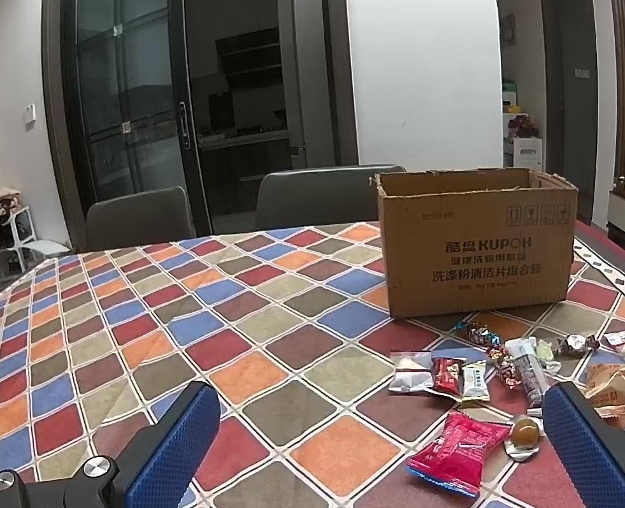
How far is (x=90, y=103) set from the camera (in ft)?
5.489

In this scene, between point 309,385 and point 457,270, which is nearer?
point 309,385

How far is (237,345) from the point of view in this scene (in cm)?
45.7

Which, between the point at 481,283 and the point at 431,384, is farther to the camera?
the point at 481,283

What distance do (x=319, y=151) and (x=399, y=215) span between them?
53.54 inches

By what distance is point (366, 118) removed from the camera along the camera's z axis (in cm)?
145.2

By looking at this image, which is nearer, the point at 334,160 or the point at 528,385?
the point at 528,385

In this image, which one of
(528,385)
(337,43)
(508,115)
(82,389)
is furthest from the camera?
(508,115)

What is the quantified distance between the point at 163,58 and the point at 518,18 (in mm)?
3505

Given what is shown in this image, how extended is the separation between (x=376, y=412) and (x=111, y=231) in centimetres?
96.5

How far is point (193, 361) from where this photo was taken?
0.439 metres

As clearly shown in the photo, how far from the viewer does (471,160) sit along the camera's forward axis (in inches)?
57.18

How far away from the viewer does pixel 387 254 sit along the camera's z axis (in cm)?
42.1

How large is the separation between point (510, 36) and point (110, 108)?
3945 mm

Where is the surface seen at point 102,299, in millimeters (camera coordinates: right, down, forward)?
(-394, 78, 652)

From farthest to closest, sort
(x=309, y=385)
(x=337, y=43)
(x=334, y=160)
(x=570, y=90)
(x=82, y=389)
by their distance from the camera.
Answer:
1. (x=570, y=90)
2. (x=334, y=160)
3. (x=337, y=43)
4. (x=82, y=389)
5. (x=309, y=385)

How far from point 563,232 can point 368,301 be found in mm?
263

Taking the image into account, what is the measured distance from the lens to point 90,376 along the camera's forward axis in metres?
0.431

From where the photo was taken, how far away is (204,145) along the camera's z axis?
11.373 ft

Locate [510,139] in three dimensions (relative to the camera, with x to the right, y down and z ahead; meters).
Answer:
(1.880, -1.146, 3.355)

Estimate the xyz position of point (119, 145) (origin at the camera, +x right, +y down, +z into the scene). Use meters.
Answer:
(-0.981, -0.540, 1.740)

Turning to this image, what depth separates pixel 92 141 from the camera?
174.8 centimetres

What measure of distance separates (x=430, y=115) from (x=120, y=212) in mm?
1151
